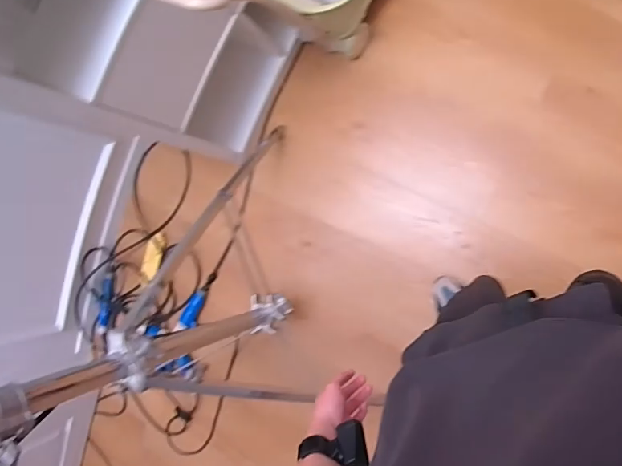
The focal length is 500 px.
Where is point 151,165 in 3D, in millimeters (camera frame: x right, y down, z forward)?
(-599, -249, 1751)

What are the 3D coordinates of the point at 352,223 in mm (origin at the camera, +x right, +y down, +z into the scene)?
(125, -28, 1498)

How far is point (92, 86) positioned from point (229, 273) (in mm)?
787

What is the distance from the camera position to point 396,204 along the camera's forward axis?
4.843 ft

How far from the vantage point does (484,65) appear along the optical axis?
56.59 inches

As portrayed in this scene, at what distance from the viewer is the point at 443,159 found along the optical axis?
4.808 feet

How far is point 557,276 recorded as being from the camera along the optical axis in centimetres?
128.4

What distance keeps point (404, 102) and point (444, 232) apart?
17.42 inches

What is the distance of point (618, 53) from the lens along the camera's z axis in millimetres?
1318

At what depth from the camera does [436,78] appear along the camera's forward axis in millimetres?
1476

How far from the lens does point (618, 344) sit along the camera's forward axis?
0.342 meters

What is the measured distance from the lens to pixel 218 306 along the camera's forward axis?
1.608 m

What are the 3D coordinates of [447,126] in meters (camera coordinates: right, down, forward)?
(0.411, -0.338, 1.479)

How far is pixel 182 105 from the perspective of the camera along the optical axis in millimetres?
1228
